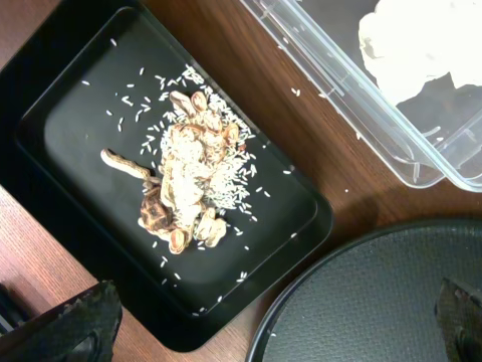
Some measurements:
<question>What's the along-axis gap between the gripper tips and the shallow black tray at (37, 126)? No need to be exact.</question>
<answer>22 centimeters</answer>
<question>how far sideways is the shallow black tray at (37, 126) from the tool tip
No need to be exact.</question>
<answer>22 centimeters left</answer>
